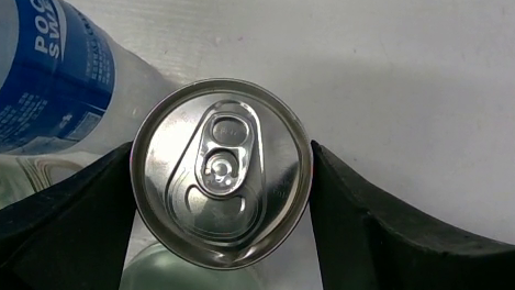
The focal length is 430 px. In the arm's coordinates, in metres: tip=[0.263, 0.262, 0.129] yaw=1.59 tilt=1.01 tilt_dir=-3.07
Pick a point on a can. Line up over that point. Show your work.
Can: at (221, 164)
Going straight down, the gripper lands at: (223, 155)
Gap right in the image ≈ 0.003 m
Gap up in the image ≈ -0.003 m
Image right, in the arm's axes = (cos(yaw), sin(yaw)) = (cos(1.59), sin(1.59)) = (-0.019, 1.000)
Image up, in the arm's axes = (-sin(yaw), cos(yaw)) = (-1.000, -0.019)
Move = gap right × image right + gap up × image up = 0.003 × (-0.019, 1.000) + (-0.003) × (-1.000, -0.019) = (0.003, 0.003) m
Target = tip + move = (0.263, 0.262) + (0.003, 0.003) = (0.266, 0.265) m
Length of the move = √(0.003² + 0.003²) = 0.004 m
Lined up before moving (within 0.02 m)? 0.004 < 0.02, so yes
